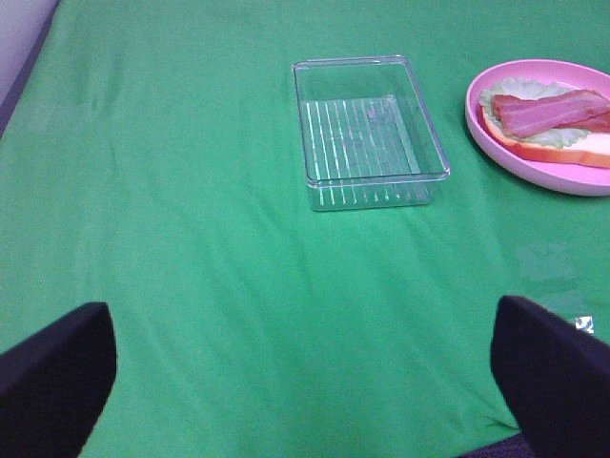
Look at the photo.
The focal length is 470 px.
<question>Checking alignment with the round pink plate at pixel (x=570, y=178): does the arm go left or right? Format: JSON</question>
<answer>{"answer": "right"}</answer>
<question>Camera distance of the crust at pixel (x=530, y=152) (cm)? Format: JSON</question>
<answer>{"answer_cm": 48.7}</answer>
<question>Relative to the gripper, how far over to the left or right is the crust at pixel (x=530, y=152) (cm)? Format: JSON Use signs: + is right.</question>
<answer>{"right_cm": 23.9}</answer>
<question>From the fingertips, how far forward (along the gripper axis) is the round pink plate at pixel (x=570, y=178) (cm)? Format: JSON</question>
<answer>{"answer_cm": 32.6}</answer>
